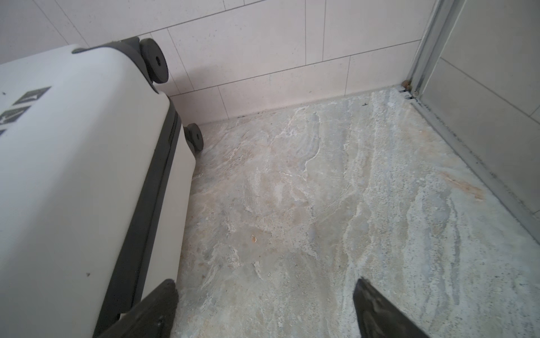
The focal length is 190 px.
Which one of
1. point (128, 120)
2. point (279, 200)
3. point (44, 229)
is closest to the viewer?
point (44, 229)

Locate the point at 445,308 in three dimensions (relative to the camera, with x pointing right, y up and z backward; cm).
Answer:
(20.3, -12.7, -20.5)

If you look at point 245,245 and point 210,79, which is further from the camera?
point 210,79

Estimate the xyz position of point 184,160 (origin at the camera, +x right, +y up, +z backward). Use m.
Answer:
(-0.126, 0.033, -0.316)

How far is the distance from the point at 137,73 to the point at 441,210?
0.441m

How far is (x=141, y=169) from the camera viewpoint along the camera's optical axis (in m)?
0.209

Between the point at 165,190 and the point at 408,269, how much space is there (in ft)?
1.031

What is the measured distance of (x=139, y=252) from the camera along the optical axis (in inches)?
7.04

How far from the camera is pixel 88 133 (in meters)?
0.160

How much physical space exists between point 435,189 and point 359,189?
104 mm

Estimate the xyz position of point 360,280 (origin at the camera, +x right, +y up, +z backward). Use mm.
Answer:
(48, -44, -91)

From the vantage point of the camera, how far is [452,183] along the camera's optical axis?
28.3cm

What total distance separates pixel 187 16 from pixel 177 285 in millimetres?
452

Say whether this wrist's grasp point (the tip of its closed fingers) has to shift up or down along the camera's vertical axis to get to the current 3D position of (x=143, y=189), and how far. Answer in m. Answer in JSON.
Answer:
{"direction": "up", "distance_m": 0.043}

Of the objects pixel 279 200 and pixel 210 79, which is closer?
pixel 279 200

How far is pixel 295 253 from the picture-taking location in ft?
0.883

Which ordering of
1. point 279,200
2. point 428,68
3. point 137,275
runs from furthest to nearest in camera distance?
point 428,68
point 279,200
point 137,275

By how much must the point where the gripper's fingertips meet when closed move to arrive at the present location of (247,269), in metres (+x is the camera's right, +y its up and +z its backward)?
(-0.017, -0.064, -0.175)

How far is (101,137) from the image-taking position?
0.554 ft

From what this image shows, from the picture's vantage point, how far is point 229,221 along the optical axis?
32.0 centimetres

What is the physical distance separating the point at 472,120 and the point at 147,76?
21.85 inches

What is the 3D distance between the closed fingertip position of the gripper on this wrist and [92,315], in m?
0.131

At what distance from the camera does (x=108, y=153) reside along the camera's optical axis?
0.172 m

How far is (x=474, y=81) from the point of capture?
13.31 inches

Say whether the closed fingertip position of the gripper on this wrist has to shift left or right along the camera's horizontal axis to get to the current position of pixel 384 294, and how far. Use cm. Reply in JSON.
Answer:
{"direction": "right", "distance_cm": 14.8}

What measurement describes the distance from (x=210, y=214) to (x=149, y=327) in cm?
26.9

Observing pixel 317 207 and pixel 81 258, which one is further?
pixel 317 207
